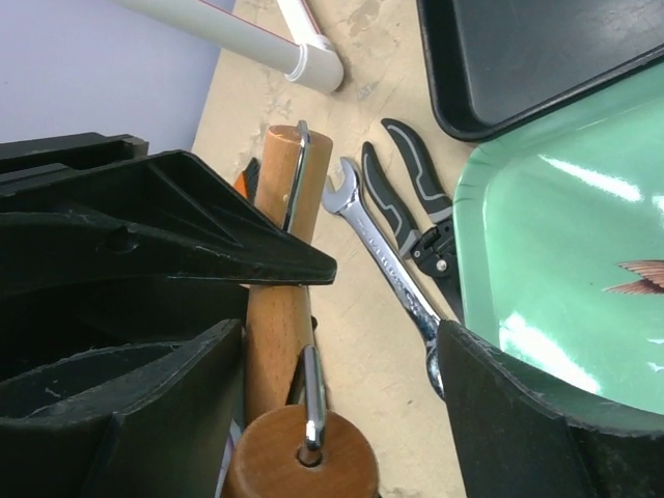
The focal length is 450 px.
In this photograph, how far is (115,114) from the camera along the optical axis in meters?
0.651

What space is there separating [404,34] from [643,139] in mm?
201

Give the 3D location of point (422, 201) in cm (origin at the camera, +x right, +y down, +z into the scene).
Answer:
(6.3, -3.2, 30.8)

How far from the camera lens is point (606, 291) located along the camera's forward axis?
0.218 metres

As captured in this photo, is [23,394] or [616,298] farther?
[616,298]

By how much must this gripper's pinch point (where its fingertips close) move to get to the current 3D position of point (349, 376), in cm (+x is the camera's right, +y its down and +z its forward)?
(1.1, 7.5, 21.6)

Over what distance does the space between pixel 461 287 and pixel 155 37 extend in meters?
0.567

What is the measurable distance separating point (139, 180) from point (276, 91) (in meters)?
0.361

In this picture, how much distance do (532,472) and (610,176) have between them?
194 millimetres

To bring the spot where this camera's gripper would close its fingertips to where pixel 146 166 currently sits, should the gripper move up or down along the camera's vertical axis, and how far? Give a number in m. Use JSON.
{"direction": "up", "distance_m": 0.058}

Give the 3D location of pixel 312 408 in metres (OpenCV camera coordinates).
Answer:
(-0.004, 0.033, 0.093)

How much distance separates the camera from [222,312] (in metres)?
0.178

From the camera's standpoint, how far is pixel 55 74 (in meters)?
0.589

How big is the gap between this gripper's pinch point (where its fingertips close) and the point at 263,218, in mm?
61

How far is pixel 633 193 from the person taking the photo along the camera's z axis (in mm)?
213

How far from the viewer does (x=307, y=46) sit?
1.205 feet

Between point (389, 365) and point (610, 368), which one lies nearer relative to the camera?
point (610, 368)

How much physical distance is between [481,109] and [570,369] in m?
0.165

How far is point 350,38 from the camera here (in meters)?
0.399

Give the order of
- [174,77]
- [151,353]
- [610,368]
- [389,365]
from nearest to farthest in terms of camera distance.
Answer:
[151,353] < [610,368] < [389,365] < [174,77]

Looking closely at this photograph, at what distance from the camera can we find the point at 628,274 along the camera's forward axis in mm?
211

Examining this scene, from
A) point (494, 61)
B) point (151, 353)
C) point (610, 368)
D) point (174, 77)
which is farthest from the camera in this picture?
point (174, 77)

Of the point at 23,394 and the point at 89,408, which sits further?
the point at 23,394

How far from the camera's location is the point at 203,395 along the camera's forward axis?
108 mm

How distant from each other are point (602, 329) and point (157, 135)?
0.657m

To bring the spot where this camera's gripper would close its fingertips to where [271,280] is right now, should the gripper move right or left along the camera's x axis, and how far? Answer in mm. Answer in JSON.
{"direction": "left", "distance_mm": 24}

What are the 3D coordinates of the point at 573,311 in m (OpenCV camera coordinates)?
(0.126, 0.033, 0.230)
